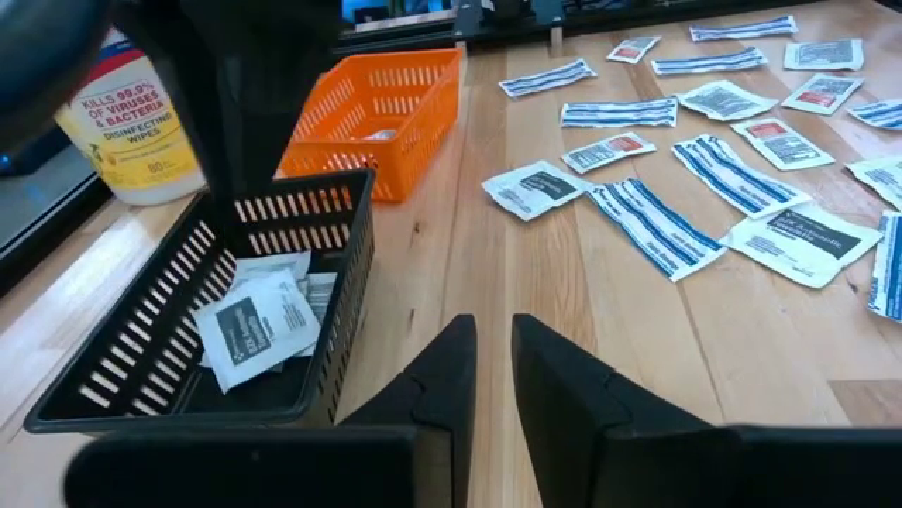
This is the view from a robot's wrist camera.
- Swinging the camera right or left would put the black basket located at (133, 385) farther from the centre of view. Which is it?
= right
- To bring the white strip packet located at (625, 146) horizontally closer to the small white packet located at (791, 153), is moving it rightward in the image the wrong way?
= no
- If someone named the wrong side of the white strip packet located at (625, 146) for the small white packet located at (791, 153) from the camera's view, which side would the error say: left or right?
= left
- If an object at the centre and the black basket located at (133, 385) were listed from left to right, would the black basket located at (133, 385) be listed before or after the centre object?
= before
